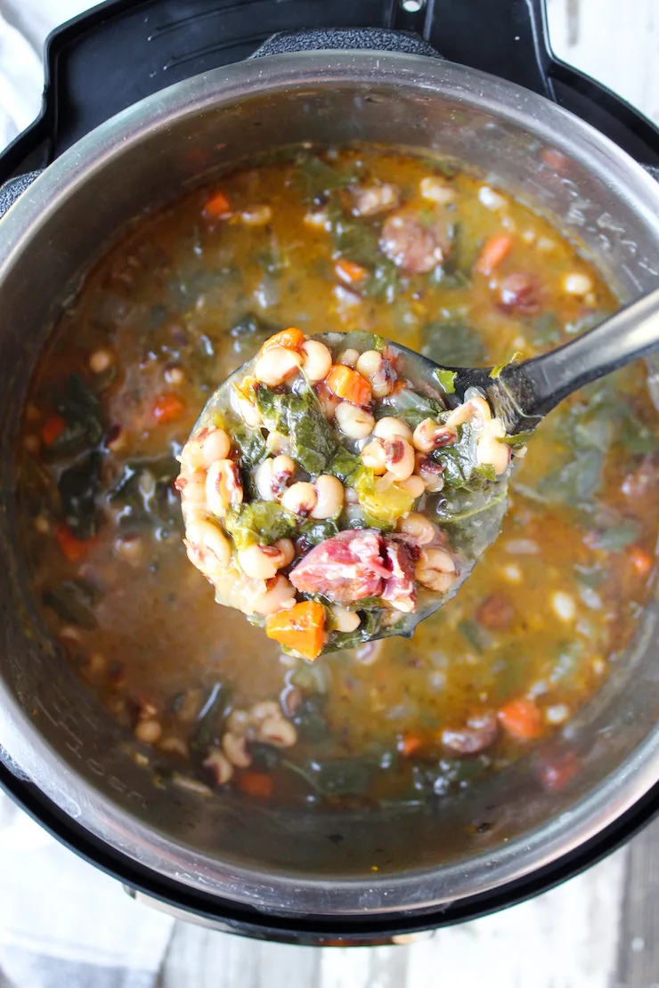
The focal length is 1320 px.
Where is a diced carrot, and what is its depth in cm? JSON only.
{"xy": [299, 628], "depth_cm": 35.1}
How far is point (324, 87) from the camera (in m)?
0.376
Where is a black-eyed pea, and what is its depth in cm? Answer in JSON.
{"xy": [223, 487], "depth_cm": 34.9}
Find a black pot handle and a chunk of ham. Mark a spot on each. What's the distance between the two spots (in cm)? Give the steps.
Black pot handle: at (345, 42), depth ≈ 38.8 cm
Chunk of ham: at (359, 570), depth ≈ 33.6 cm
Difference in the image plane ≈ 15.3 cm
Depth difference = 38.8 − 33.6 = 5.2 cm
Total distance = √(difference in the image plane² + depth difference²) = √(15.3² + 5.2²) = 16.2 cm
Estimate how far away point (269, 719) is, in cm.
41.9
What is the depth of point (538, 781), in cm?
41.8
